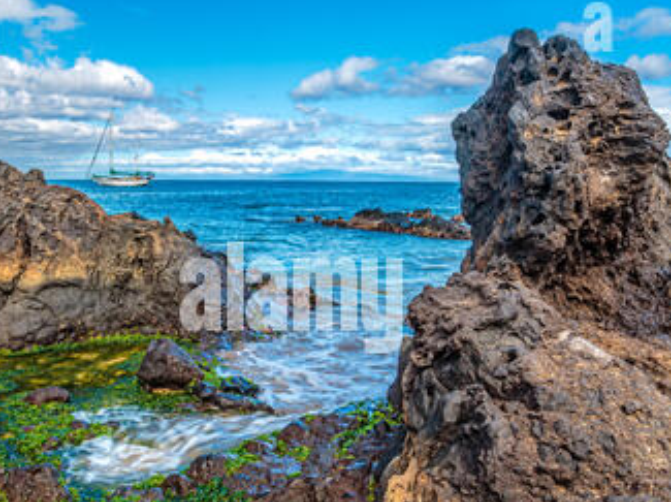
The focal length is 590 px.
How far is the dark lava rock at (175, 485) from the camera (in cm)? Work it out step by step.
Edge pixels: (162, 481), (194, 488)
Physical size ≈ 34.8 cm
Apparent size = √((194 − 162)² + (488 − 481)²) = 33 px
Distance = focal length × physical size / apparent size = 590 × 34.8 / 33 = 622.2 cm
